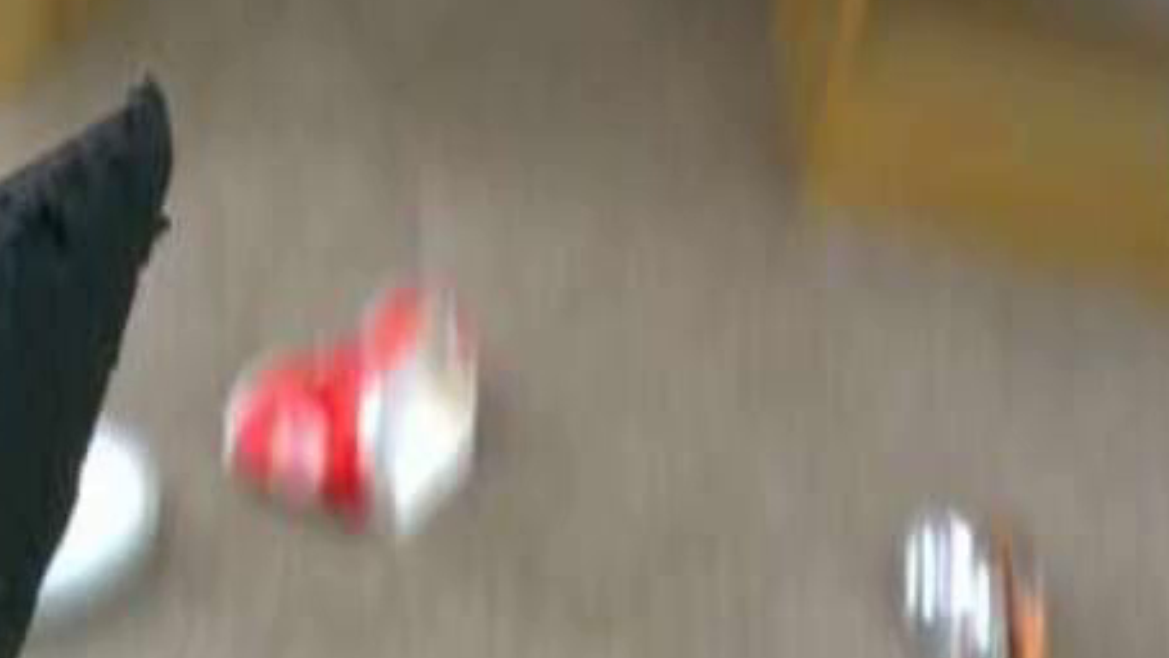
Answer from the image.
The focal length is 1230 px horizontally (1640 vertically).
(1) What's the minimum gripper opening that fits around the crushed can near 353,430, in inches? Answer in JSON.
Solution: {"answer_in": 5}
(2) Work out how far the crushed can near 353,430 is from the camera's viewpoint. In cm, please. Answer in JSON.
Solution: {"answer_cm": 68}
